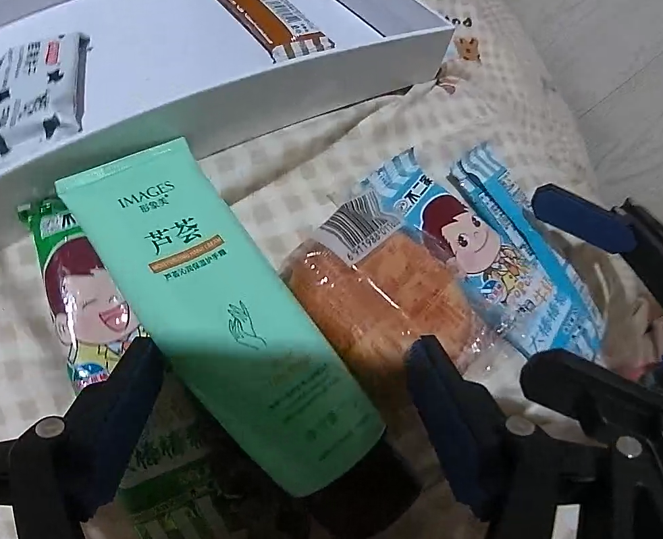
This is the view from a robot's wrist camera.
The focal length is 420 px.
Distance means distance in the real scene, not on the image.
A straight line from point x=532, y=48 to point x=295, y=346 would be 0.67 meters long.
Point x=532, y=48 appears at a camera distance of 0.55 meters.
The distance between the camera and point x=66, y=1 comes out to 0.20 meters.
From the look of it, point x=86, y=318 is 0.12 meters from the camera.
